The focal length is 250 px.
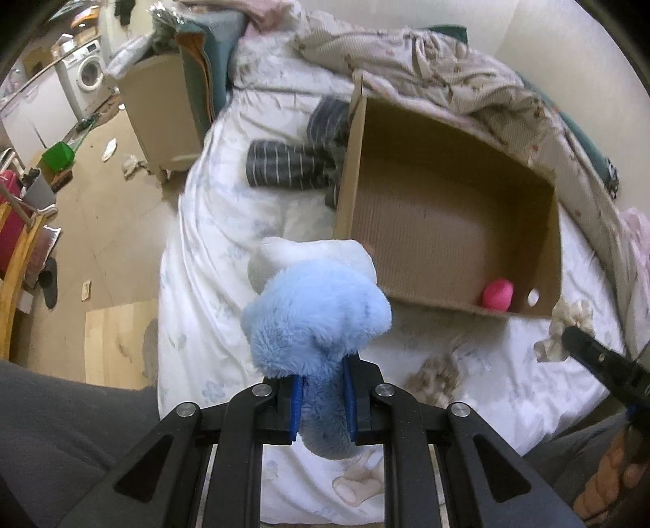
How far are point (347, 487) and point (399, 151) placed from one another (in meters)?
0.374

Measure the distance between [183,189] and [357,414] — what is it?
42.40 inches

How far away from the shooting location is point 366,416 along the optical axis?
6.7 centimetres

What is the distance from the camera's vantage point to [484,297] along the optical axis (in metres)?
0.282

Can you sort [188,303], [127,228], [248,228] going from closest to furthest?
[188,303] < [248,228] < [127,228]

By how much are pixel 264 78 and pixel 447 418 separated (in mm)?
672

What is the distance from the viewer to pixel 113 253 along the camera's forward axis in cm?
73.4

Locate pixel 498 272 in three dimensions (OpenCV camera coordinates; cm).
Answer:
(25.2, -0.5, 29.5)

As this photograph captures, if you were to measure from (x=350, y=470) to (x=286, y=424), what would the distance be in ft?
0.619

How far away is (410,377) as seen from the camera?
0.773 feet

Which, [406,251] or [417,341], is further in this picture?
[406,251]

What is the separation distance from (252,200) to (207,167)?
0.105 m

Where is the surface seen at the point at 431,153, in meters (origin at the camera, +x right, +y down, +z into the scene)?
(0.132, -0.149, 0.255)

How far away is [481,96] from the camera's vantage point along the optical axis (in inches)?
17.73

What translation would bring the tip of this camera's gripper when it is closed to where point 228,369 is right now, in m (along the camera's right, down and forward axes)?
(-0.089, 0.054, 0.084)

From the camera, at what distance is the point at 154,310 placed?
52.1 centimetres

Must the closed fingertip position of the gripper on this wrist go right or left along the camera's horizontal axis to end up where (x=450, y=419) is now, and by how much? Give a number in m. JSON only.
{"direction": "right", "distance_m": 0.038}

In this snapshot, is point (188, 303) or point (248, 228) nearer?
point (188, 303)

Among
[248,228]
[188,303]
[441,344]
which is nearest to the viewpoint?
[188,303]

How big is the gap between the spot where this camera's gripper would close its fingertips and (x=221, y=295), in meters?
0.156

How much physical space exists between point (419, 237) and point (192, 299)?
270 millimetres

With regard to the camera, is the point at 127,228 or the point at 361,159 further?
the point at 127,228

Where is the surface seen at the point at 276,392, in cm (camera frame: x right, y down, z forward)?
(-1.5, 3.9, 7.7)

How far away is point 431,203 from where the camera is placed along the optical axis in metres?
0.294

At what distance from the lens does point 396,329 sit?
0.257 meters

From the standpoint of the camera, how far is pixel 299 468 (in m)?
0.180

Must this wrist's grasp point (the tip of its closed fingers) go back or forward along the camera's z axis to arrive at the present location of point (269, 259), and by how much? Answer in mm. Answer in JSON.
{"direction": "back", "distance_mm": 25}
